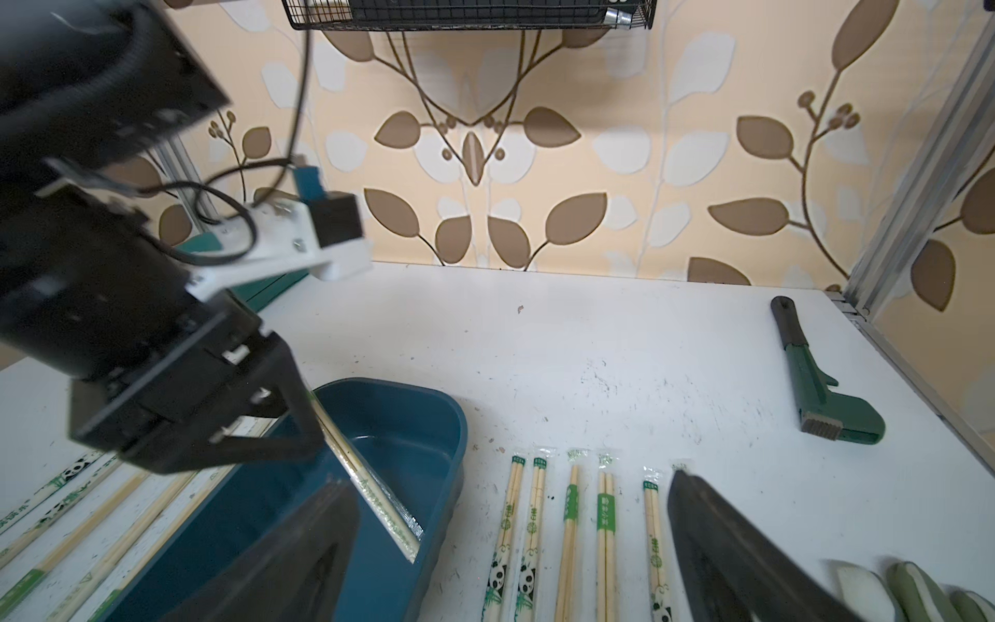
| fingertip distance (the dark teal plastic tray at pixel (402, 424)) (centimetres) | 27 |
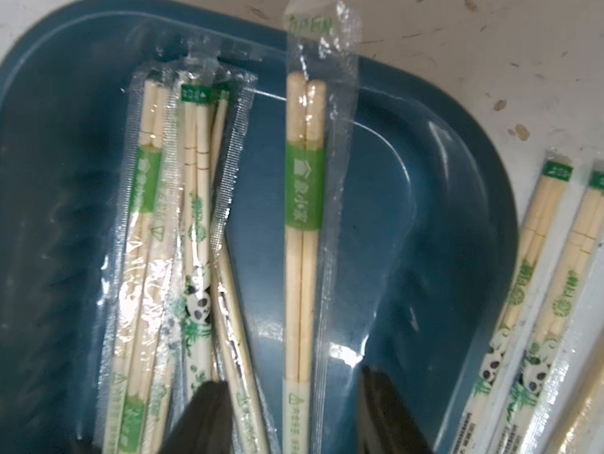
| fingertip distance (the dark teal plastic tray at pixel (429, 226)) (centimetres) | 10 |
